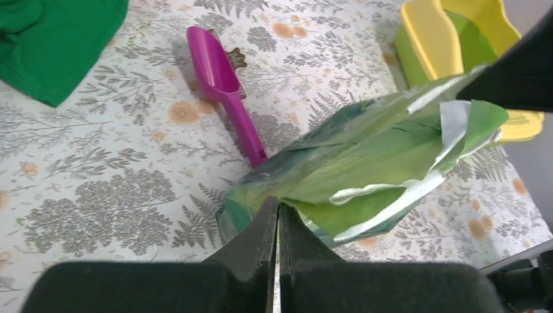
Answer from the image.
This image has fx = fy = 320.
Operator: What is the depth value of the spot at pixel (530, 213)? Roughly is fine.
Robot: 0.68 m
Operator: ok so the spot at pixel (340, 39) and the spot at pixel (145, 41), which one is further away from the camera in this shot
Robot: the spot at pixel (340, 39)
Operator: Which is closest to the camera between the spot at pixel (108, 200) and the spot at pixel (245, 35)?
Robot: the spot at pixel (108, 200)
Operator: quick q: the spot at pixel (283, 20) under 2 m from the cam? Return a boolean.
Robot: true
Operator: Looking at this photo, what's the depth of the spot at pixel (462, 164)? Roughly is fine.
Robot: 0.66 m
Operator: Compute the norm of the vector from the spot at pixel (108, 200) to the spot at pixel (245, 35). Roughly is fine.
Robot: 0.37 m
